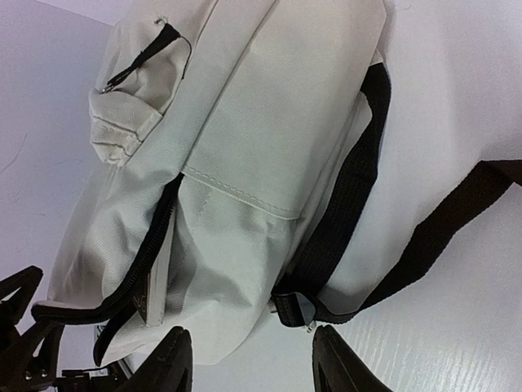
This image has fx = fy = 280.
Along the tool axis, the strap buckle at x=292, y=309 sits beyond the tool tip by 7.2 centimeters.
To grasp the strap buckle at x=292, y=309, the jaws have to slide right.
